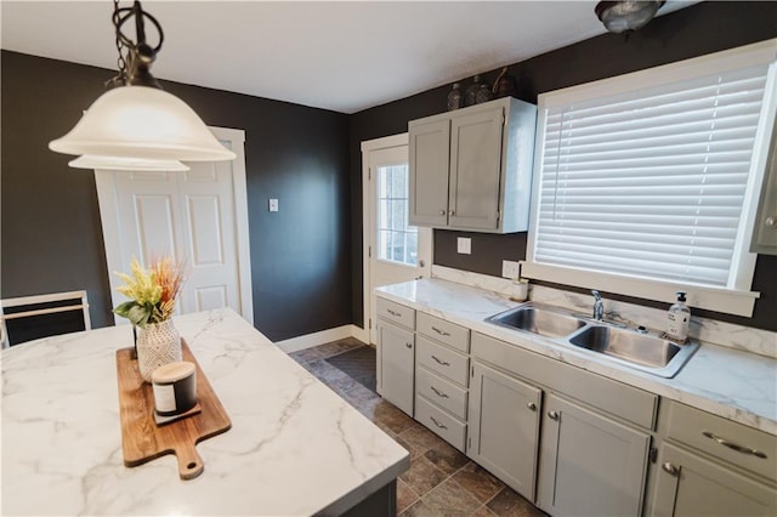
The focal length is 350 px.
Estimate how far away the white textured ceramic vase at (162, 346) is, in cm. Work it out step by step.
Opposite edges: (151, 323), (150, 381)
Physical size ≈ 20.2 cm
Size in pixels = √((151 - 150)² + (381 - 323)²) = 58 px
Distance from the camera = focal length × physical size / size in pixels = 350 × 20.2 / 58 = 121.9 cm
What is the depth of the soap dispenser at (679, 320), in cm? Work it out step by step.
Opposite edges: (682, 291), (675, 341)
Physical size ≈ 23.7 cm
Size in pixels = √((682 - 675)² + (341 - 291)²) = 50 px
Distance from the camera = focal length × physical size / size in pixels = 350 × 23.7 / 50 = 165.9 cm
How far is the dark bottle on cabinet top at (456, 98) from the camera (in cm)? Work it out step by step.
Opposite edges: (455, 82), (455, 110)
Physical size ≈ 18.8 cm
Size in pixels = 110 - 82 = 28 px
Distance from the camera = focal length × physical size / size in pixels = 350 × 18.8 / 28 = 235.0 cm
